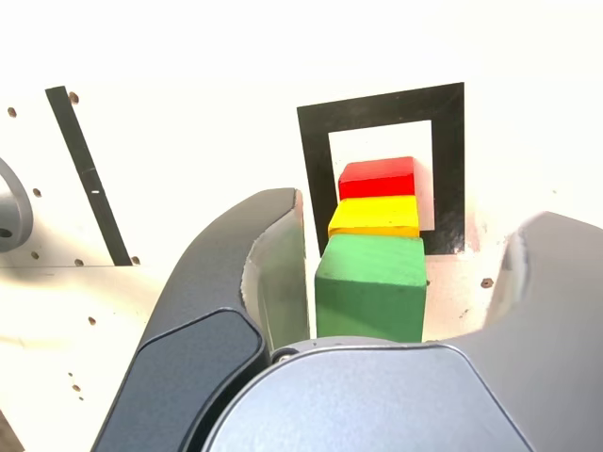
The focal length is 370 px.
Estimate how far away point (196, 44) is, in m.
0.230
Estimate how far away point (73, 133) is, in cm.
28.1
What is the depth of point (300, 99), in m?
0.227
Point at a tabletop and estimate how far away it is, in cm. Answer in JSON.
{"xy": [206, 95], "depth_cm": 24.1}
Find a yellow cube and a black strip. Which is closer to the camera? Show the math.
Yellow cube: pixel (374, 216), depth ≈ 17.4 cm
Black strip: pixel (88, 173), depth ≈ 29.2 cm
Comparison: 17.4 < 29.2
Closer to the camera: yellow cube
